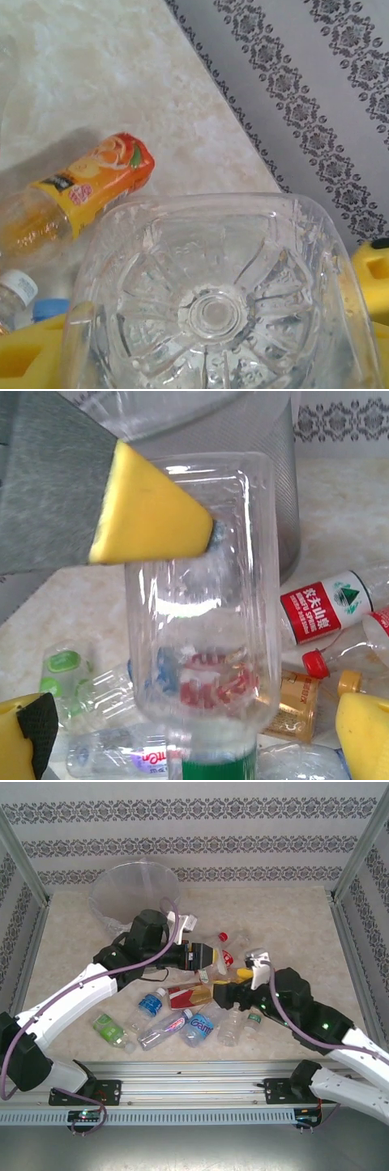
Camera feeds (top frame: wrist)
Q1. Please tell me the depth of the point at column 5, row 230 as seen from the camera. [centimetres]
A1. About 30.1 cm from the camera.

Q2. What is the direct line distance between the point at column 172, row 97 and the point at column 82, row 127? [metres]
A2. Around 0.168 m, point to point.

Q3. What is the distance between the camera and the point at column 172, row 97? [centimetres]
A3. That's 55.2 cm.

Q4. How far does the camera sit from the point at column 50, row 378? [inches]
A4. The camera is 2.6 in from the point at column 50, row 378.

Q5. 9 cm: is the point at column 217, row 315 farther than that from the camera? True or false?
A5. false

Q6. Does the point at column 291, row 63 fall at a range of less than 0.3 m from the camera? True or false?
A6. false

